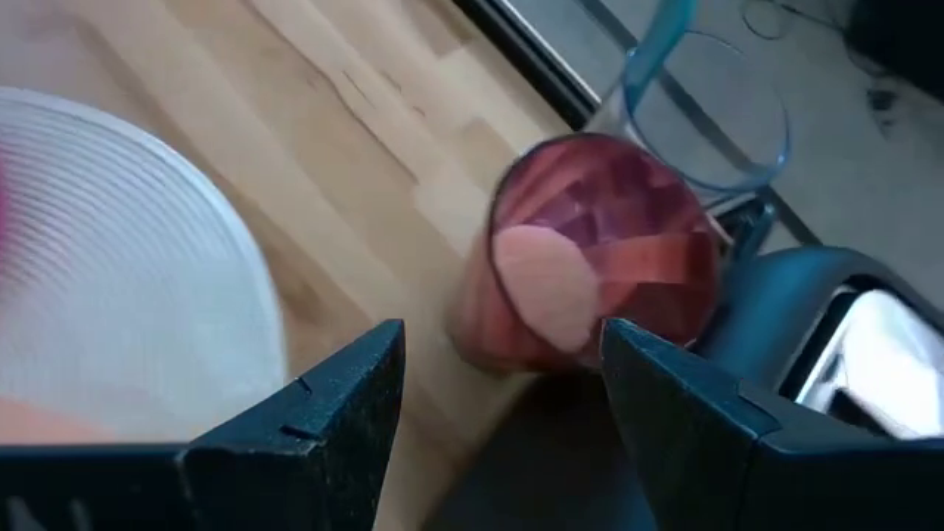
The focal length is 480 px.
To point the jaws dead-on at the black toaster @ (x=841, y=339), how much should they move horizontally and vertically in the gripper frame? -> Right: 4.3 inches, then down: 0.8 inches.
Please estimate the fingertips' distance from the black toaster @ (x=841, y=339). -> 4.7 inches.
